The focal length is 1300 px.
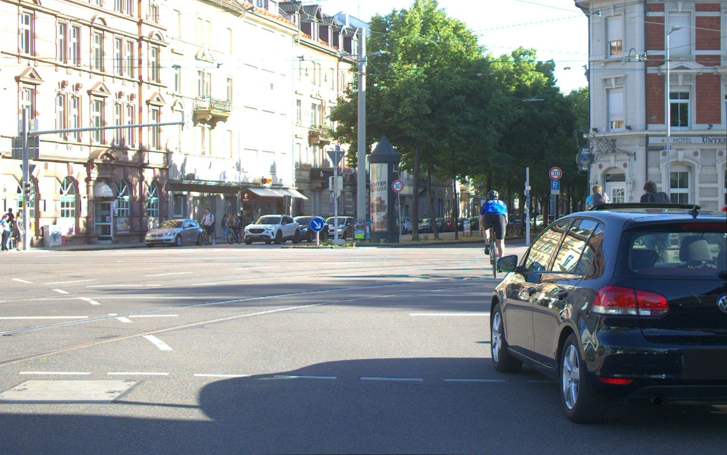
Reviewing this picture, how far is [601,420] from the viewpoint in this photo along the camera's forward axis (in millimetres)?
8298

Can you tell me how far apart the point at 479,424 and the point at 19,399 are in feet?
11.0

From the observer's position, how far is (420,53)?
68.2 metres

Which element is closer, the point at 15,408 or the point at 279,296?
the point at 15,408

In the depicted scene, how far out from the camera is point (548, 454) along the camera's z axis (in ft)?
26.0

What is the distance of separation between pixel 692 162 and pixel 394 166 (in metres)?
15.0

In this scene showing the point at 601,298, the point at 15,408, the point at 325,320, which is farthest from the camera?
the point at 325,320

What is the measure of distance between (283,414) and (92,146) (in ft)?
196

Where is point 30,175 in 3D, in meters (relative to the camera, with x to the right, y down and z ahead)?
(-15.50, -2.20, 60.78)

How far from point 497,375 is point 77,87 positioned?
5678 centimetres

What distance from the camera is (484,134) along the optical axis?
69.7 m

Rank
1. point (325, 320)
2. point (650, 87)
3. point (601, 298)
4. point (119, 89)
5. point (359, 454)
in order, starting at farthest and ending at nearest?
1. point (119, 89)
2. point (650, 87)
3. point (325, 320)
4. point (601, 298)
5. point (359, 454)

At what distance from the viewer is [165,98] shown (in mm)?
74141

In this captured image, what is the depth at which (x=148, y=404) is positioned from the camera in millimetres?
9262

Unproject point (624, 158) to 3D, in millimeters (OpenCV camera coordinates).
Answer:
(11887, -2900, 58585)

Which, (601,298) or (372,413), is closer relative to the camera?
(601,298)

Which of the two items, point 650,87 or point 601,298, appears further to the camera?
point 650,87

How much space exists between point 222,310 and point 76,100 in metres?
50.5

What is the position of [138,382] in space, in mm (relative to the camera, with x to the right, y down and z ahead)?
(-1795, 1273, 10459)

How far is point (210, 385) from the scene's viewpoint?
10470 millimetres

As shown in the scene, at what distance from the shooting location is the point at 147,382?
34.4ft

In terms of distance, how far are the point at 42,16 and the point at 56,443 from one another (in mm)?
57294

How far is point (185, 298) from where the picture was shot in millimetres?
19349
